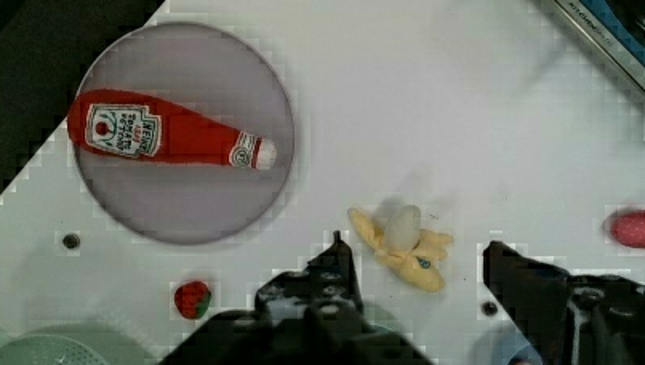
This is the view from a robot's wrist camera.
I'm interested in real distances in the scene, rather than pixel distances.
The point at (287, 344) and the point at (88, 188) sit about 52.9 cm from each other.
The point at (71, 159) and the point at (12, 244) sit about 12.1 cm from each other.
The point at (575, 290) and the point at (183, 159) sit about 46.5 cm from each other.
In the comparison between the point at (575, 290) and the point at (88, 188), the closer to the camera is the point at (575, 290).
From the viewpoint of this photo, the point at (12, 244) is 57.7 cm away.
